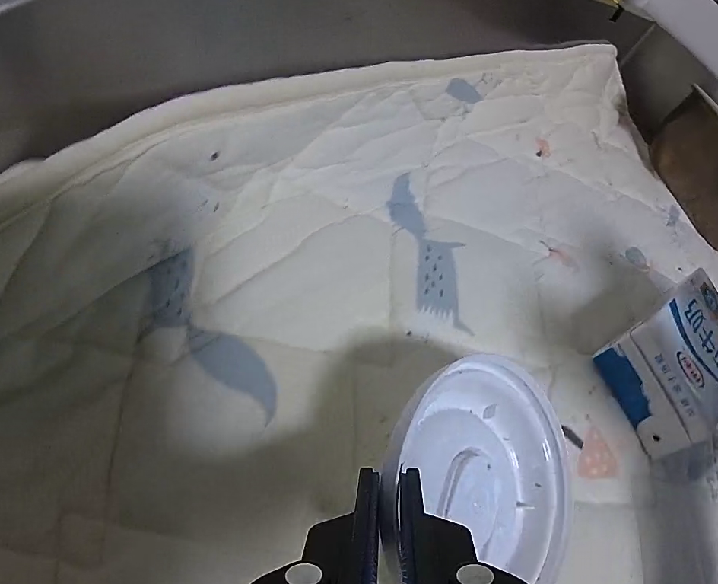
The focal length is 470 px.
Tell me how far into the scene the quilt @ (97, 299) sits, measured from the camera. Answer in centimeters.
14cm
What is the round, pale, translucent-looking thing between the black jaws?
A plastic lid or shallow dish
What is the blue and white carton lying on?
A cream quilted cloth
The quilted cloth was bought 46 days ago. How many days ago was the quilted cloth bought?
The quilted cloth was bought 46 days ago.
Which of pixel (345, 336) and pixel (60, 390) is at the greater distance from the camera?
pixel (345, 336)
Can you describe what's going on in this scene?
A black gripper is holding the edge of a round, whitish plastic lid or shallow dish over a cream quilted cloth printed with blue-grey and pinkish shapes. A blue and white carton lies on the cloth to the right. Behind the cloth is a plain grey surface, and part of a brown object shows at the right edge.
